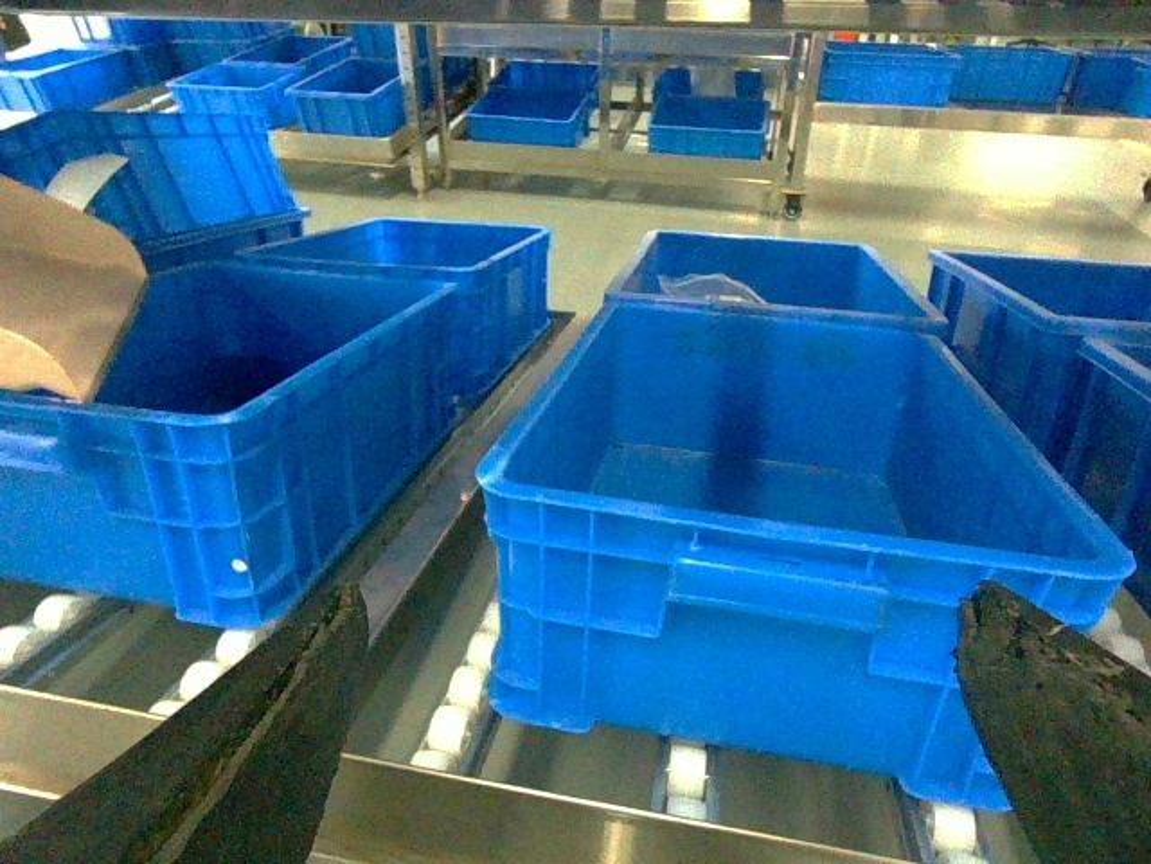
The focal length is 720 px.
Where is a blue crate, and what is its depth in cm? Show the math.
Pixel: (729, 612)
Edges: (481, 482), (1109, 600)
Apparent span = √((1109 - 481)² + (600 - 482)²) = 639 px
Physical span ≈ 30.8 cm
Depth = focal length × physical span / apparent span = 720 × 30.8 / 639 = 34.7 cm
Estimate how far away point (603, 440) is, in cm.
75.7
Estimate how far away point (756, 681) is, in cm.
39.6
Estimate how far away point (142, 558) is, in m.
0.51
